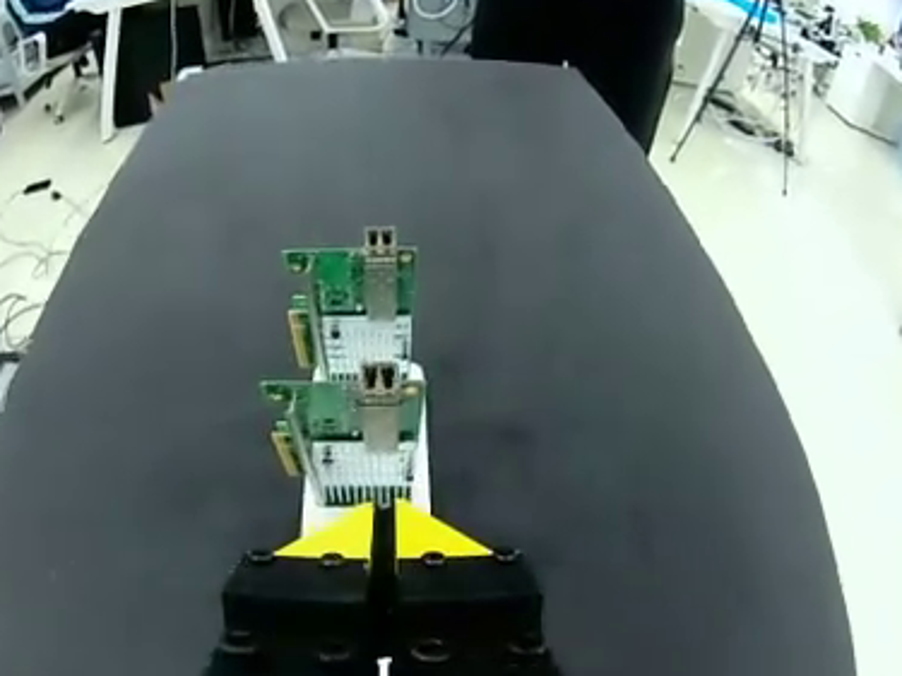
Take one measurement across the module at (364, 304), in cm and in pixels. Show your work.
Real size ≈ 6.6 cm
Edge pixels: (290, 309), (413, 301)
Apparent size = √((413 - 290)² + (309 - 301)²) = 123 px
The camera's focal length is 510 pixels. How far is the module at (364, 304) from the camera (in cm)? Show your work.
Distance = focal length · real size / apparent size = 510 · 6.6 / 123 = 27.4 cm
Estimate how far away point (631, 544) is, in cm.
28.2
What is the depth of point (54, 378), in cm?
36.6
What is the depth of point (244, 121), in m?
0.622
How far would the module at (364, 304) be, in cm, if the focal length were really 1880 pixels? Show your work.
Distance = focal length · real size / apparent size = 1880 · 6.6 / 123 = 100.9 cm
